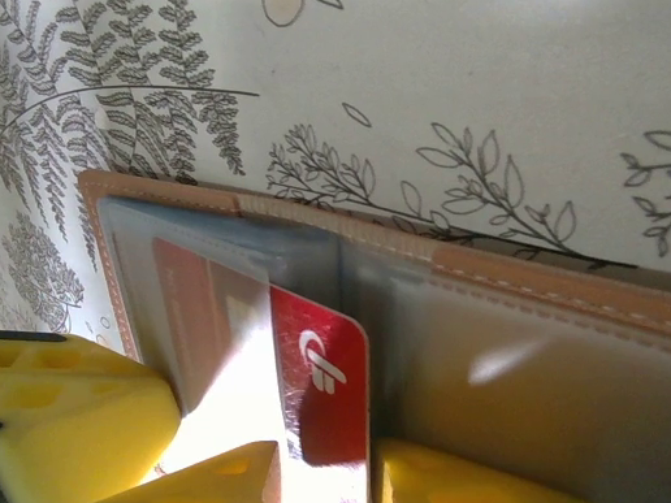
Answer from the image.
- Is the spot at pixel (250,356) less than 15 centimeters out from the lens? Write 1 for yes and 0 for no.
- 1
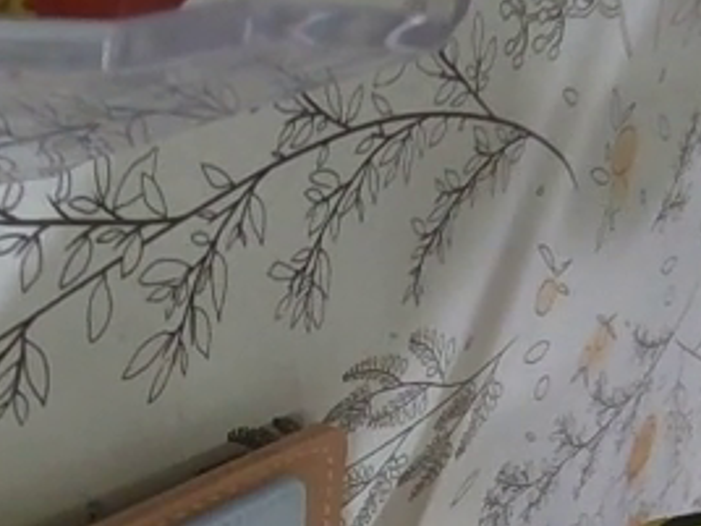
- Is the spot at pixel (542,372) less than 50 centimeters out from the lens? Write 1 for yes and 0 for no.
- 1
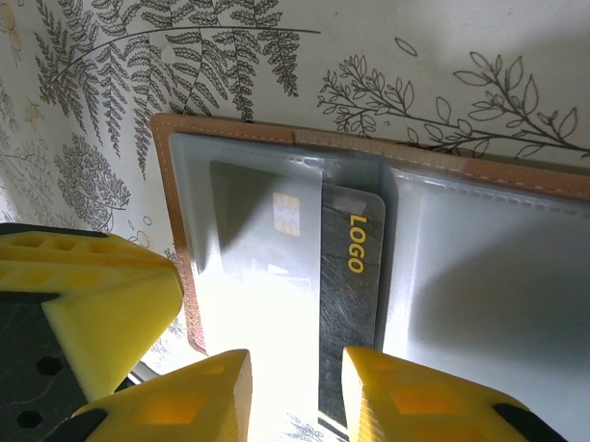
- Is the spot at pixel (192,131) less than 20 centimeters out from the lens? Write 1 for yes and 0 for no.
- 1
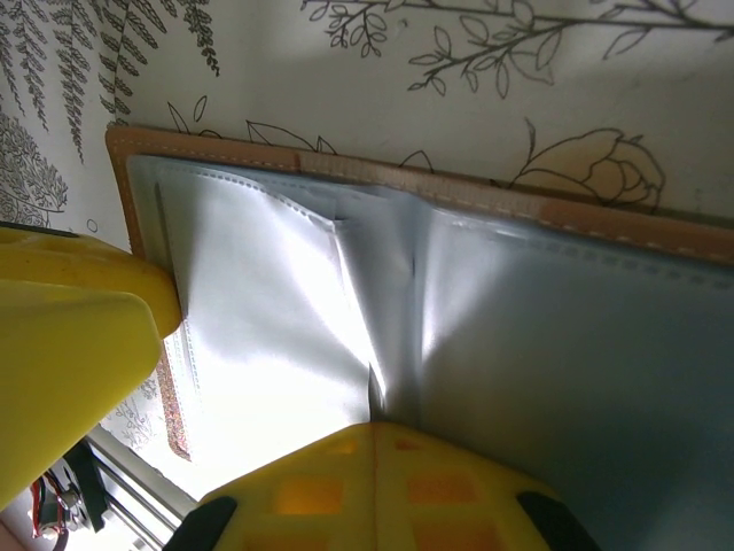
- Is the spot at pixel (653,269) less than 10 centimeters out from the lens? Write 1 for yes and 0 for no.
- 1
